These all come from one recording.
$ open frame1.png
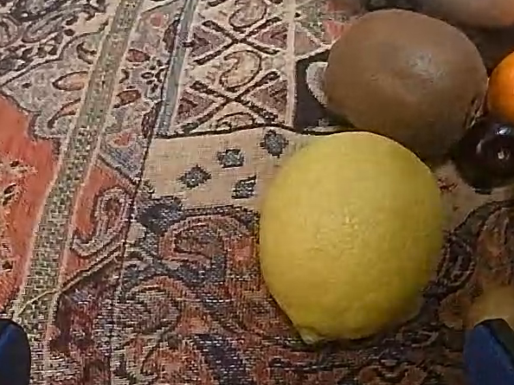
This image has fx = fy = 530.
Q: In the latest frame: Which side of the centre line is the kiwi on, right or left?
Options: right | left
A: right
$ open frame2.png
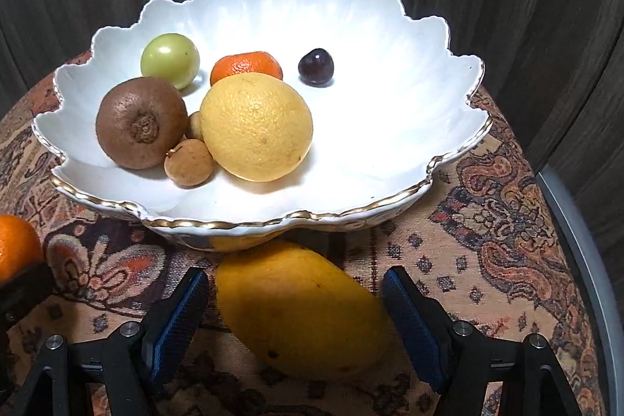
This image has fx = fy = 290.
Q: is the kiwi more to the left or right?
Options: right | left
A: left
